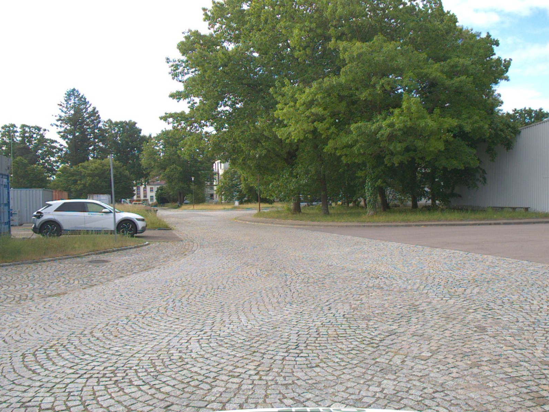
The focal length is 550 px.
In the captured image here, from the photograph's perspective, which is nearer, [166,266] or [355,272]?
[355,272]

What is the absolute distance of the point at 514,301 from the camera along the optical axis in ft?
24.8

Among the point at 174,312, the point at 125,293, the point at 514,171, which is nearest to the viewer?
the point at 174,312

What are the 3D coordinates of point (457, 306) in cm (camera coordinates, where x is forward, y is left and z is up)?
(742, -248, -130)

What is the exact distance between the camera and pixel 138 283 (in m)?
10.9

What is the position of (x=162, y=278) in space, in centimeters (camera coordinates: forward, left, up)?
(1136, 228, -140)

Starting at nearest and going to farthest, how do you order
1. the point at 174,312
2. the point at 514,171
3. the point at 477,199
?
the point at 174,312
the point at 514,171
the point at 477,199

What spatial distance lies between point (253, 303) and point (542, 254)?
8343 millimetres

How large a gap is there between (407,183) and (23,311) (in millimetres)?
33199

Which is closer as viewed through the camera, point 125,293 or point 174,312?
point 174,312

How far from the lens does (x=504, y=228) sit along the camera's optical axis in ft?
71.7

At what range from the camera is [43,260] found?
15.4 meters

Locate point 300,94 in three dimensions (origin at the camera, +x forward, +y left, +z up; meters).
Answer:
(29.96, -1.42, 5.77)

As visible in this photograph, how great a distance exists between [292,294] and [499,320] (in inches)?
123

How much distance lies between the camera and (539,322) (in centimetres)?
641

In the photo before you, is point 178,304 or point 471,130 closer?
point 178,304

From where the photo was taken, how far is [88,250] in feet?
56.4

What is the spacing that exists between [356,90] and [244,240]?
14.0 m

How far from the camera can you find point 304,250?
1643 centimetres

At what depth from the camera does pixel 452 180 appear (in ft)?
136

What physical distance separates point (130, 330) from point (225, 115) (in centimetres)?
3862

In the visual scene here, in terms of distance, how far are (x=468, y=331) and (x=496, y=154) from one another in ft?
99.5

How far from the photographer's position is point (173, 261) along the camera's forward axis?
15775 mm
